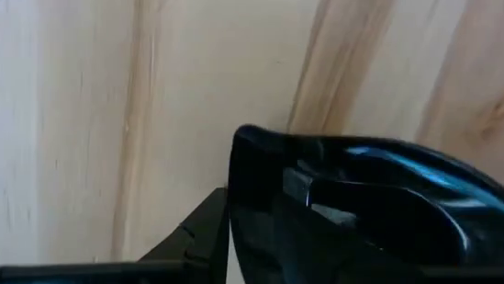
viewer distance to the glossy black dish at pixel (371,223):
10.8 cm.
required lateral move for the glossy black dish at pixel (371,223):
Right.
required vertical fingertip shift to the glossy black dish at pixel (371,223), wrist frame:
Down: 0.6 cm.
